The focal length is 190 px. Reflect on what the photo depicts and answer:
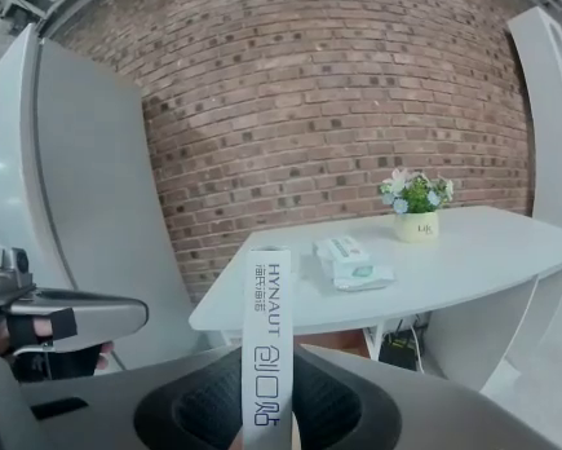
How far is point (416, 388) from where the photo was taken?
4.8 centimetres

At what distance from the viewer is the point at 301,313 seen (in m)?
0.275

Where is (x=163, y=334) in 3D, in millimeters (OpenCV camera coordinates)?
(-456, 411, 613)

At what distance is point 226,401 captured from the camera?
69 millimetres

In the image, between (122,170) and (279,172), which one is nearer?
(122,170)

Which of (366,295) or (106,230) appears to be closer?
(366,295)

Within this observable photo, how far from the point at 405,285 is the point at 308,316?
180 mm

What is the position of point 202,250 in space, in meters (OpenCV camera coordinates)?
(-0.374, 0.115, 0.881)

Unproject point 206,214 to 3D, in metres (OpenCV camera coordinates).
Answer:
(-0.334, -0.053, 0.843)

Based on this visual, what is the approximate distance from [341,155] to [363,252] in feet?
1.814

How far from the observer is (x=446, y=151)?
2.428ft

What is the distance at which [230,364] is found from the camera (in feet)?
0.265

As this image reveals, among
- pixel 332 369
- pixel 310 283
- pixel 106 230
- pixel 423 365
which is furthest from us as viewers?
pixel 423 365

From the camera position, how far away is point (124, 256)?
52.4cm

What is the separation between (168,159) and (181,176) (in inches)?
3.92

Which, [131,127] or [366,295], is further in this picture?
[131,127]

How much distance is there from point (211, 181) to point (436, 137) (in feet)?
3.376

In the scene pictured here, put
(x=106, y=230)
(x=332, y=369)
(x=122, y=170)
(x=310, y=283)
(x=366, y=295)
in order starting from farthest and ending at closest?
(x=122, y=170), (x=106, y=230), (x=310, y=283), (x=366, y=295), (x=332, y=369)

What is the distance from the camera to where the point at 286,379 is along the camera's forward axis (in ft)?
0.266

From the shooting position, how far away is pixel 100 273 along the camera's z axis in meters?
0.413

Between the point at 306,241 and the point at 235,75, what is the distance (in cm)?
72.9

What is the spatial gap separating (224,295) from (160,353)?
0.513m

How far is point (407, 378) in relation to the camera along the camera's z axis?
0.055 meters
